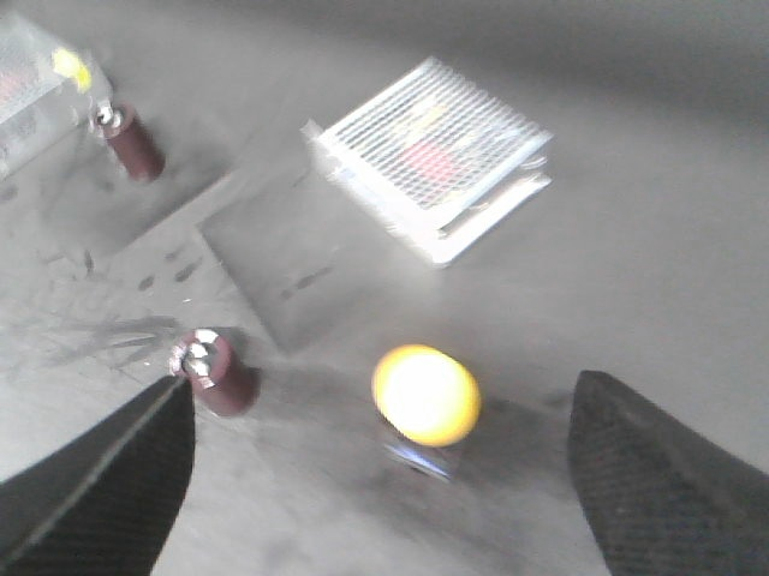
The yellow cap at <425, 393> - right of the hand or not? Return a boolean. true
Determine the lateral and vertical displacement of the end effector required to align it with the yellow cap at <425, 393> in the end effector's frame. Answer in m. right 0.019, down 0.070
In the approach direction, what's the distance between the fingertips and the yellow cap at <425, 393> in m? 0.117
